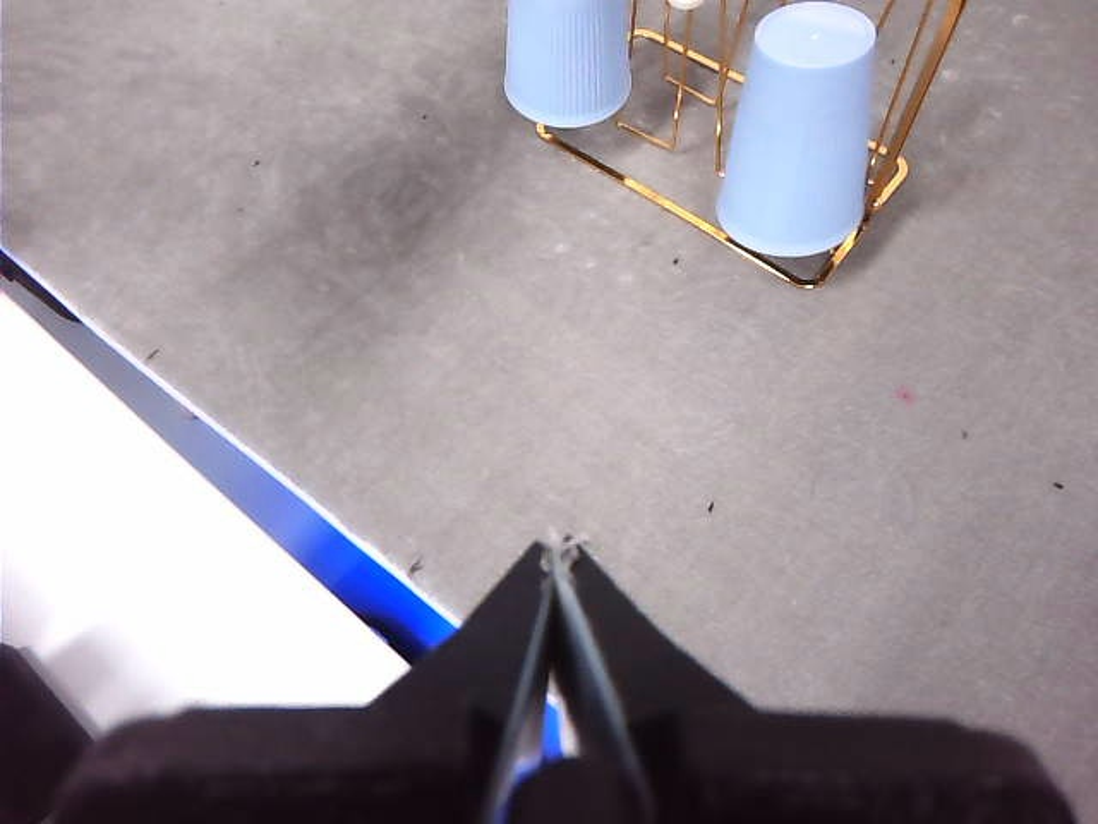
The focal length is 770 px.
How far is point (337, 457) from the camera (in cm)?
44.1
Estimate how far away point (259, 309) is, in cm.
48.6
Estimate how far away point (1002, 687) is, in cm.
37.5
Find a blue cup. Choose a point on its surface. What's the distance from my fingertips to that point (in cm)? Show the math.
Where the fingertips would meet: pixel (562, 558), depth ≈ 13.4 cm
Blue cup: pixel (791, 201), depth ≈ 41.1 cm
Forward = object depth − fingertip depth = 41.1 − 13.4 = 27.7 cm
Right of the fingertips ≈ 12.1 cm
Down from the fingertips ≈ -13.6 cm
Total distance = √(forward² + right² + down²) = √(27.7² + 12.1² + (-13.6)²) = 33.1 cm
